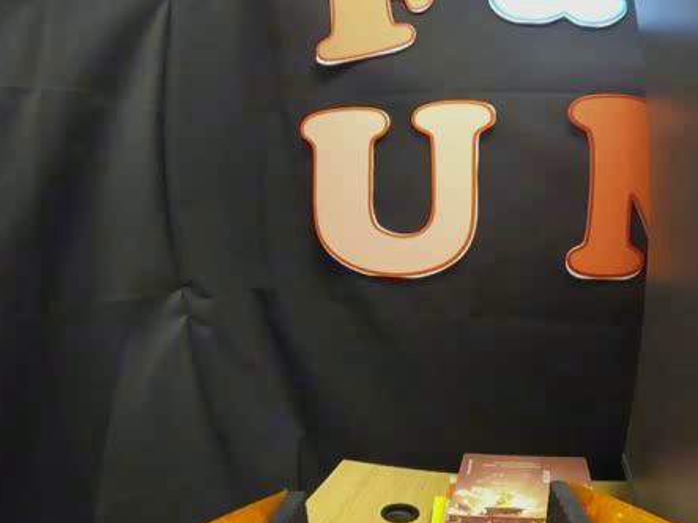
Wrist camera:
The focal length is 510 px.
Input: Work out how far the surface at x=597, y=112 is from the surface at x=678, y=52.
Output: 288 millimetres
Input: Please tell me the depth of the surface at x=516, y=233 as seen from the camera.
Output: 723 millimetres
Input: What distance separates the surface at x=550, y=385 from the camera?
Output: 715 millimetres
Input: From the viewpoint of this shot, is the surface at x=325, y=8 under 300 millimetres away? (yes/no)
Output: no
Input: The surface at x=678, y=52: less than 200 millimetres from camera? (yes/no)
Output: no
